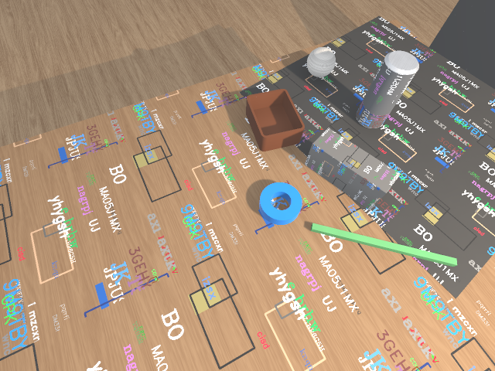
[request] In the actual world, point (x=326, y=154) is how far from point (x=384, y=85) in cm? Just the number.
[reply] 15.0
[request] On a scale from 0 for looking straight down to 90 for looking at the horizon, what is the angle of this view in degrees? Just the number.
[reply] 29
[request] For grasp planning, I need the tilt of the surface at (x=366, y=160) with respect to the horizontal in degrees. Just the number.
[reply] 0
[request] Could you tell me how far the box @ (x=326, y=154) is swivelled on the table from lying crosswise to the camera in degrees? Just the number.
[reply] 41
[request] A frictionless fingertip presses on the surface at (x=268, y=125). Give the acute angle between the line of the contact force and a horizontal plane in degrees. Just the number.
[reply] 90
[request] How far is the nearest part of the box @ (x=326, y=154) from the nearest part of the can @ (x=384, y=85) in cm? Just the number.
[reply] 10.0
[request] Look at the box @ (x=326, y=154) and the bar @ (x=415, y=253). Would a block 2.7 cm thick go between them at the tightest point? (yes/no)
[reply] yes
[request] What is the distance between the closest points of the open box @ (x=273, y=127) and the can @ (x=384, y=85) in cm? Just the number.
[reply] 12.1
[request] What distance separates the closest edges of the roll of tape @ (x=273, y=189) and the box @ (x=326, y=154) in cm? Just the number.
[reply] 5.8
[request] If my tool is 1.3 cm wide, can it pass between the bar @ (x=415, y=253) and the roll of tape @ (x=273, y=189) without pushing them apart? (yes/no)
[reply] yes
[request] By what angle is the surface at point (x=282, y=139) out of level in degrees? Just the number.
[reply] 90
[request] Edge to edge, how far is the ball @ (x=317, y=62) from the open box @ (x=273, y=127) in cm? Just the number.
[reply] 9.3
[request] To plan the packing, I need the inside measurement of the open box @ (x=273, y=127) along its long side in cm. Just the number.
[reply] 9.1
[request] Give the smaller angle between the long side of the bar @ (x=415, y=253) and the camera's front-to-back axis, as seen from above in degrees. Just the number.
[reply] 80
